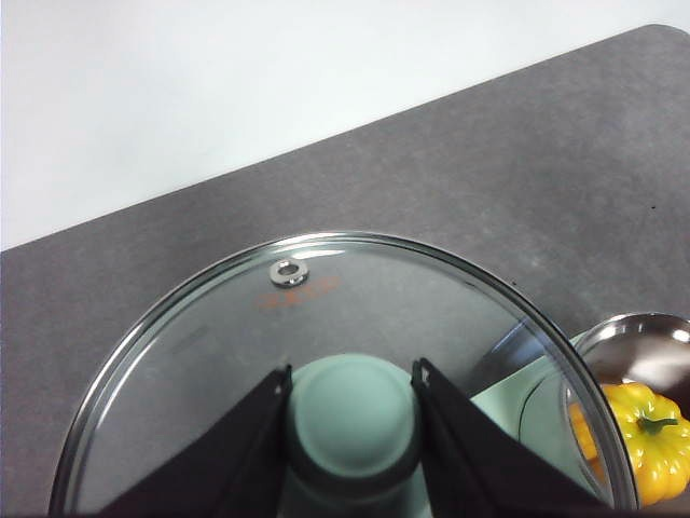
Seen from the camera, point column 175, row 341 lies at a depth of 15.3 cm.
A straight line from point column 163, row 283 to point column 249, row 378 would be 38.4 cm long.
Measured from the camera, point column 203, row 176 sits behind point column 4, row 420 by 16.3 cm.
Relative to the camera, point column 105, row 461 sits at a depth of 13.4 cm.
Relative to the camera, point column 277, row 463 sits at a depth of 10.2 cm.
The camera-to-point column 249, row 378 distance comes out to 15.1 cm.
